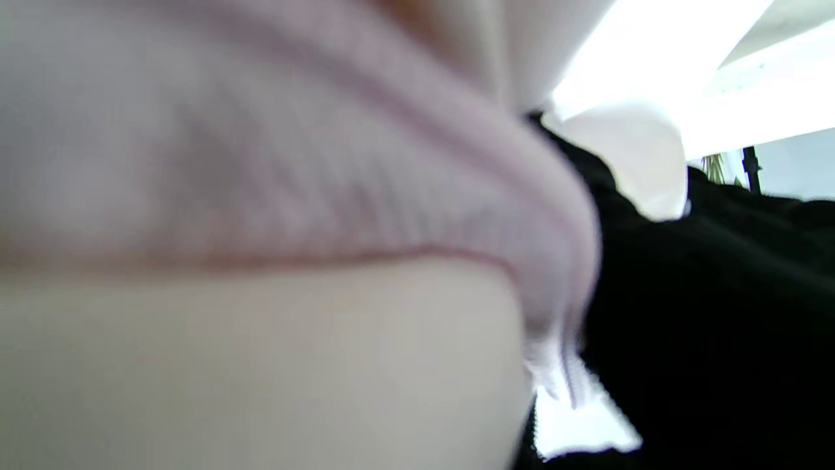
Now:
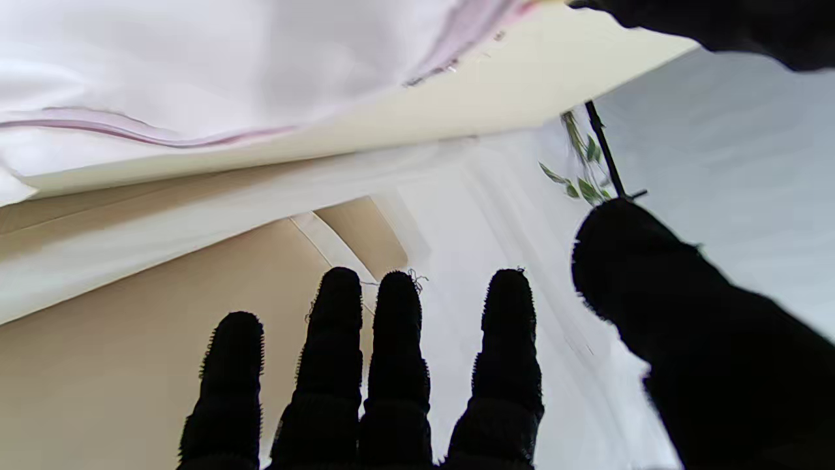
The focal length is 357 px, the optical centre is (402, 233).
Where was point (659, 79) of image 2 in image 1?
out of view
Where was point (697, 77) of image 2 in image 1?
out of view
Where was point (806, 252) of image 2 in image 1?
out of view
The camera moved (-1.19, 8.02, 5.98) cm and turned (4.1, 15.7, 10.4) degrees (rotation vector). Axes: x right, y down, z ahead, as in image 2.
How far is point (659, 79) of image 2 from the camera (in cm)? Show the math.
Same point in image 1: out of view, so can't triangulate
Estimated depth ≈ 95.0 cm
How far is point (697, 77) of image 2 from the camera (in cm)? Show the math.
Same point in image 1: out of view, so can't triangulate
Estimated depth ≈ 90.6 cm
